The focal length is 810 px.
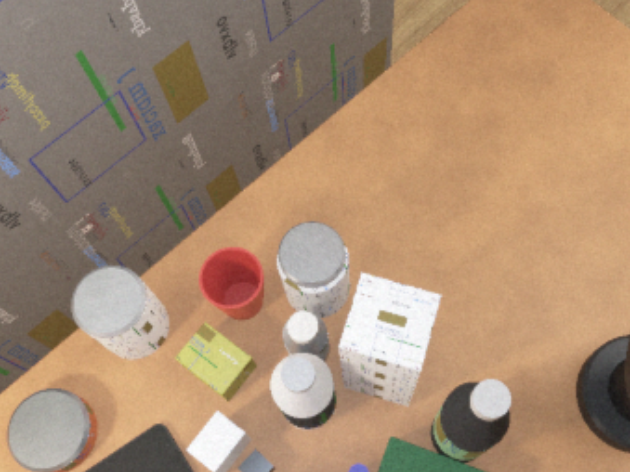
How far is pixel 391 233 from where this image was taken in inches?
36.54

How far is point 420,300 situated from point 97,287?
1.068 feet

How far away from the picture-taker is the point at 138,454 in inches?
33.47

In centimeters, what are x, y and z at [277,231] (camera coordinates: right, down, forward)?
(-4.2, -0.5, 93.7)

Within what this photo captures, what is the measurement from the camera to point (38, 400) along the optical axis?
84.9 cm

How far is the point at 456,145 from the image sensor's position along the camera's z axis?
37.88 inches

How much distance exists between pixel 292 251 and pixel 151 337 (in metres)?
0.183

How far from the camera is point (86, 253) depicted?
1.329 metres

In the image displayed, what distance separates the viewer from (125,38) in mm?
1010

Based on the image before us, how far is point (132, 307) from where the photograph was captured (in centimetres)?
79.9

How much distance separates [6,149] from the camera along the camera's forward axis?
100.5 cm

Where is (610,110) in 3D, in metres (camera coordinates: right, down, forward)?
(0.358, -0.152, 0.967)
